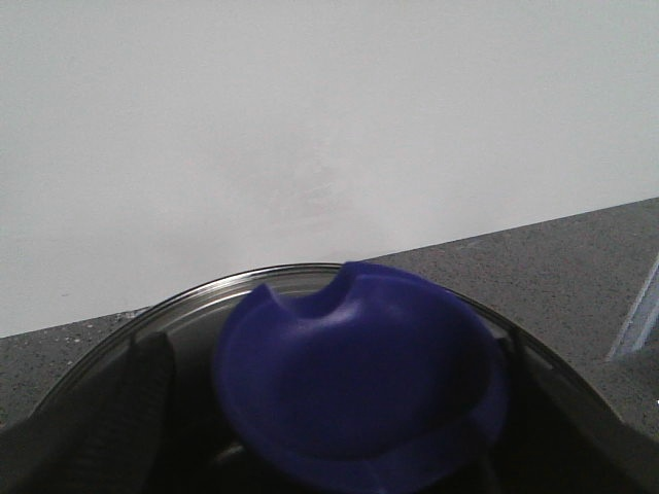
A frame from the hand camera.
measured depth of the spot at pixel (592, 99) = 45.1 cm
camera-nearest of the spot at pixel (481, 375) and the spot at pixel (240, 228) = The spot at pixel (481, 375)
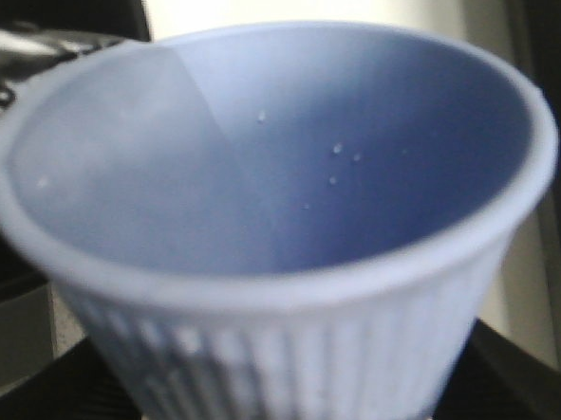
measured depth of the spot at pixel (424, 337) = 6.1 cm
camera-nearest of the spot at pixel (310, 202) and the spot at pixel (47, 399) = The spot at pixel (47, 399)
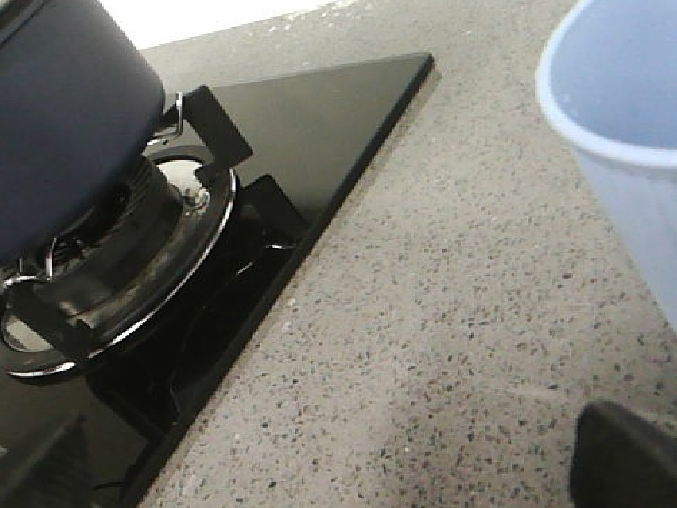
measured depth of the spot at pixel (401, 145) = 36.2 cm
camera-nearest of the spot at pixel (118, 491) and the spot at pixel (550, 106) = The spot at pixel (550, 106)
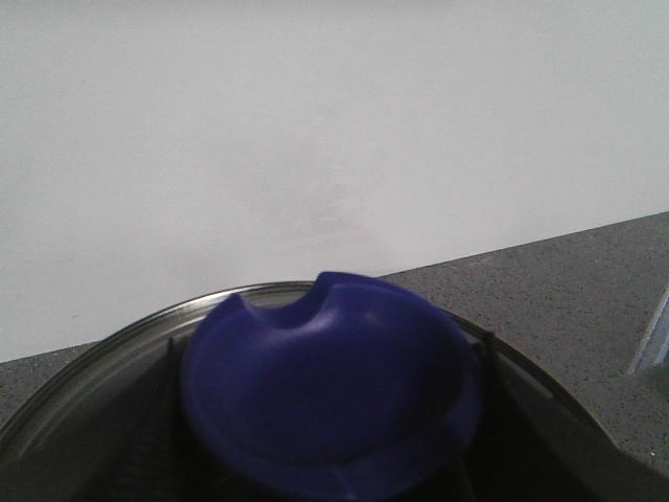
measured depth of the spot at pixel (452, 56) = 38.1 cm
camera-nearest of the spot at pixel (280, 194) and the spot at pixel (405, 413) = The spot at pixel (405, 413)
